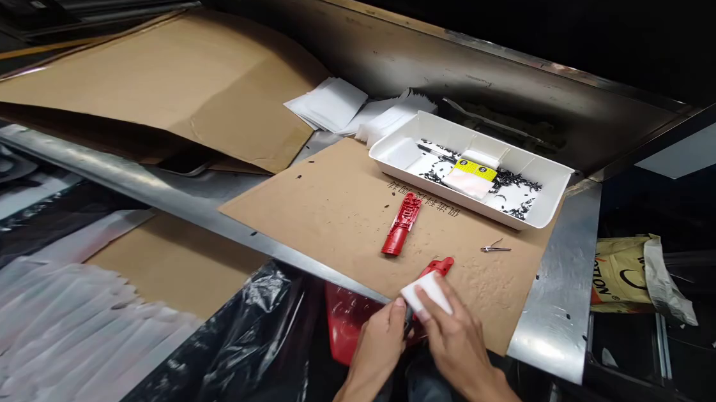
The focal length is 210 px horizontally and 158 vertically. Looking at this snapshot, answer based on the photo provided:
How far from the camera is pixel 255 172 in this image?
53.7 cm

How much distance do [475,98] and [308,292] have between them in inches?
27.37

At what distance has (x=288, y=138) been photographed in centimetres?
54.8

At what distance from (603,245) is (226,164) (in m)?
1.138

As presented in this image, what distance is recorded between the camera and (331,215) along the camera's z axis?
444 mm

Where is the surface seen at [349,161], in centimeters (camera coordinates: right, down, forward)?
(-1.4, -11.7, 50.6)

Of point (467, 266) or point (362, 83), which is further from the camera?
point (362, 83)

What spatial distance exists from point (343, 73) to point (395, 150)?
390 millimetres

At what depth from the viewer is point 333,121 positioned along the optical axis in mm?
566

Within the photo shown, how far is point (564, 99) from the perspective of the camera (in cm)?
28.9

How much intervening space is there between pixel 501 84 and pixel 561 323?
23.87 inches

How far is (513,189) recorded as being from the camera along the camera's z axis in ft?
1.253

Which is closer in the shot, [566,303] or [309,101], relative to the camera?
[566,303]

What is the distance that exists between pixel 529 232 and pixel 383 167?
0.362m

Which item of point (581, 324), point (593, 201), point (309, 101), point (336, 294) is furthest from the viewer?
point (336, 294)

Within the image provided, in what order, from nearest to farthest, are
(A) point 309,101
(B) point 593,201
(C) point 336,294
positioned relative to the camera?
1. (B) point 593,201
2. (A) point 309,101
3. (C) point 336,294

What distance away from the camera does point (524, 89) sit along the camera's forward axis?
1.079 ft

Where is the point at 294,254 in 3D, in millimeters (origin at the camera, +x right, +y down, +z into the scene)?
(-93, 117, 417)

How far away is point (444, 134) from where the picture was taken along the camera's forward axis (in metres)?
0.448

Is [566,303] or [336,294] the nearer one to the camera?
[566,303]

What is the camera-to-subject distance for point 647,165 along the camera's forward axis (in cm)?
25.5

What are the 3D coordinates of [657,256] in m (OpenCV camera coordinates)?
(0.796, 0.215, 0.309)

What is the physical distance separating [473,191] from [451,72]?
0.351m
